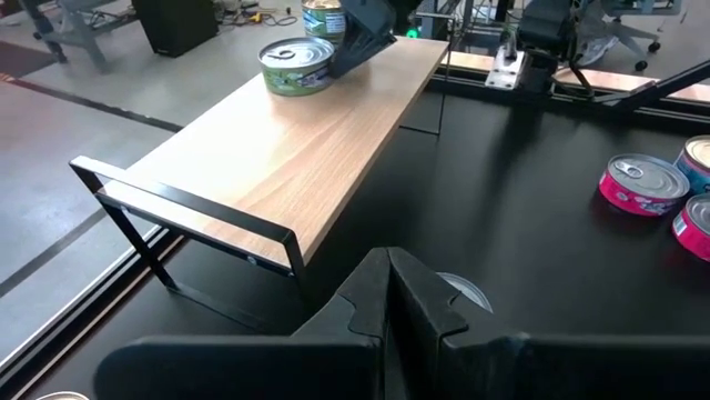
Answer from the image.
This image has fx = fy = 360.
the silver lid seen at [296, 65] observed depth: 38.1cm
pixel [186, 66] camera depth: 283.7cm
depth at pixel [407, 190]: 48.8cm
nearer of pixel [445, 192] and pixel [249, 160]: pixel [249, 160]
